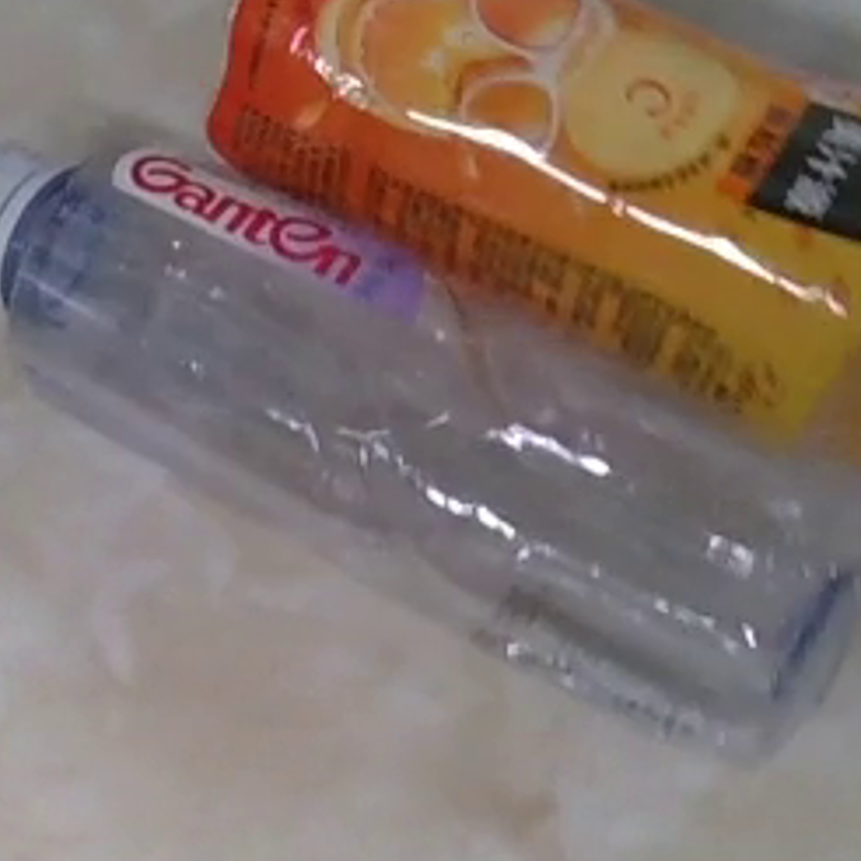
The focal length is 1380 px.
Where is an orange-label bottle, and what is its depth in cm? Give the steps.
Pixel: (712, 211)
Endpoints: (504, 292), (639, 4)
Size in pixels = √((639 − 504)² + (292 − 4)²) = 318 px
Real size ≈ 5.3 cm
Depth = focal length × real size / size in pixels = 1380 × 5.3 / 318 = 23.0 cm
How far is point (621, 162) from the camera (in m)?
0.226
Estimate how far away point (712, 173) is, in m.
0.221
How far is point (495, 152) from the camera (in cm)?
23.3
